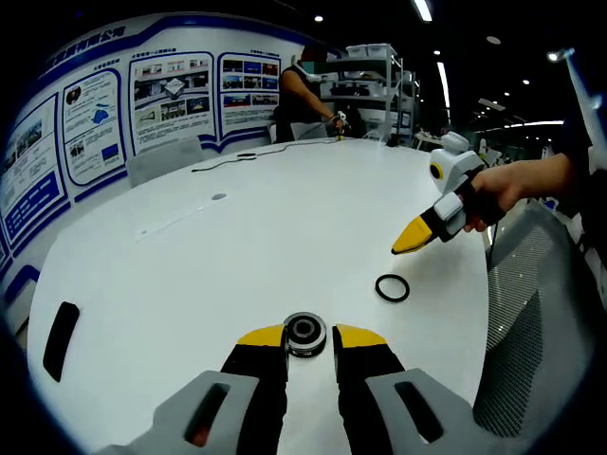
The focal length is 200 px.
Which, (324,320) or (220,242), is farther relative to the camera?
(220,242)

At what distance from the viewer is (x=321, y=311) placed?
0.208m

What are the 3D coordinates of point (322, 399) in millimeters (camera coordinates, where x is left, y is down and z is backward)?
(-13, 141, -125)

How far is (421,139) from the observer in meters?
4.408

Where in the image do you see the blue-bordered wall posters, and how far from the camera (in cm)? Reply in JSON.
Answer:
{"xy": [170, 100], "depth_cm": 130.3}

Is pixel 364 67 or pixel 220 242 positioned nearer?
pixel 220 242

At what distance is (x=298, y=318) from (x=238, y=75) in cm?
259.9

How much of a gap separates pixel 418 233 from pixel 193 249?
0.331 m

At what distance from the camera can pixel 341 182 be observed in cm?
55.6

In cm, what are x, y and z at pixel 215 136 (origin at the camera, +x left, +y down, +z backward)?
(105.2, -108.7, -193.1)

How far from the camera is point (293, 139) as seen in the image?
1.432 m

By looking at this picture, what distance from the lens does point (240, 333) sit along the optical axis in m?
0.181

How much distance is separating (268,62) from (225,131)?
3.804ft

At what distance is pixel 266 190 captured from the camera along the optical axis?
19.90 inches

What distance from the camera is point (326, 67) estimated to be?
2112 millimetres

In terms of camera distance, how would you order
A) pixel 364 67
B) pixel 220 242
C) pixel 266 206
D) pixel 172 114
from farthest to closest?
pixel 364 67
pixel 172 114
pixel 266 206
pixel 220 242

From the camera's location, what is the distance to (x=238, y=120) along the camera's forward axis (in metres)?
2.053

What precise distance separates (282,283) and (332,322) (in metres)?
0.081
